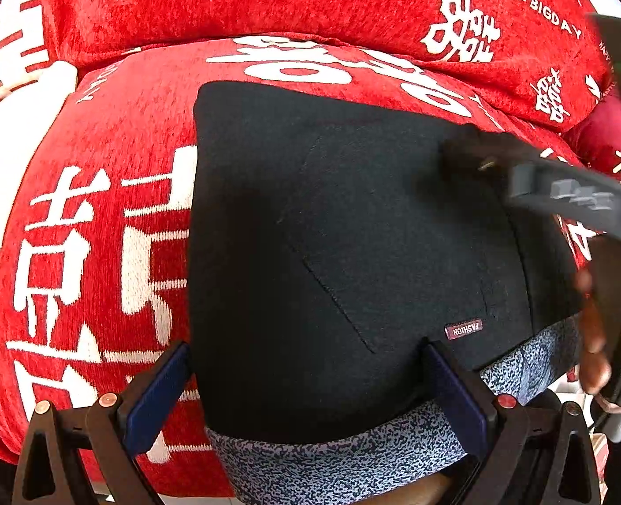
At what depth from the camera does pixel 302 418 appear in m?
0.096

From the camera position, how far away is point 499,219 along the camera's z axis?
151 mm

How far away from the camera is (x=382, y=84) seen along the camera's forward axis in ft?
0.941

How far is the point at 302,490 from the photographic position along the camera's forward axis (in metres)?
0.084

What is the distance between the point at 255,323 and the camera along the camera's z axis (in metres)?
0.106

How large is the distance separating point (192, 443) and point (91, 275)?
0.116 meters

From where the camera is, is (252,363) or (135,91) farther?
(135,91)

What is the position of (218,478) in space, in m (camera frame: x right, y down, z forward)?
(-0.054, 0.132, 0.112)

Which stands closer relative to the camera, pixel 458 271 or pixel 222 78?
pixel 458 271

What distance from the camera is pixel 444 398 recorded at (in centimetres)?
8.5

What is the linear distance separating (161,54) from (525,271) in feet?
1.548

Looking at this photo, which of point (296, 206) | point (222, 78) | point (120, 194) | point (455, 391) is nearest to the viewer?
point (455, 391)

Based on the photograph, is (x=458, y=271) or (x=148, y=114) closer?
(x=458, y=271)

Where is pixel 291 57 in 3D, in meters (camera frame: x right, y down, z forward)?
(-0.022, -0.247, 0.280)

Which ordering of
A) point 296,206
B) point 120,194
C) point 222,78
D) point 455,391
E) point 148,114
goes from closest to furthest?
point 455,391 → point 296,206 → point 120,194 → point 148,114 → point 222,78

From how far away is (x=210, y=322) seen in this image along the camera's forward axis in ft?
0.353

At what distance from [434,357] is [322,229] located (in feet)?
0.246

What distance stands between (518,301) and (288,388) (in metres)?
0.150

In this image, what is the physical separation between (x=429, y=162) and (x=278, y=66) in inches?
8.86

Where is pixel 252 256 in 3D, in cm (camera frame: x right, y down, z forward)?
(-2.4, 0.2, 11.3)

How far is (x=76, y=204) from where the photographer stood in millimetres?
138

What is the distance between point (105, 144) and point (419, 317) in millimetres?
258

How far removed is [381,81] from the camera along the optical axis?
0.290 meters
